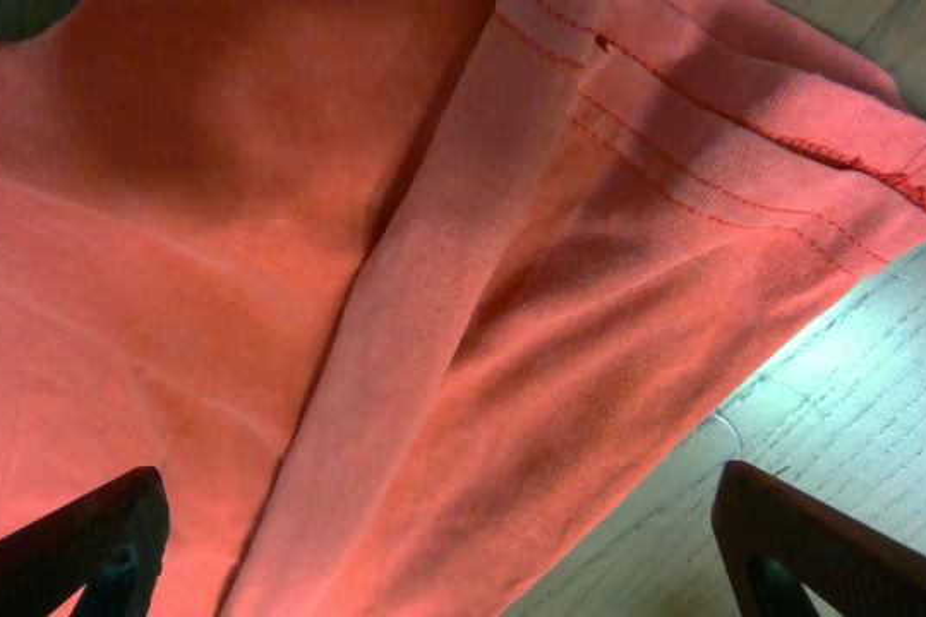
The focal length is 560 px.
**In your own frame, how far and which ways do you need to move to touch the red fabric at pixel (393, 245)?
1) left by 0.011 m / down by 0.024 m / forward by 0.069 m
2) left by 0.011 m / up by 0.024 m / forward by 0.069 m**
2) left by 0.011 m / up by 0.024 m / forward by 0.069 m

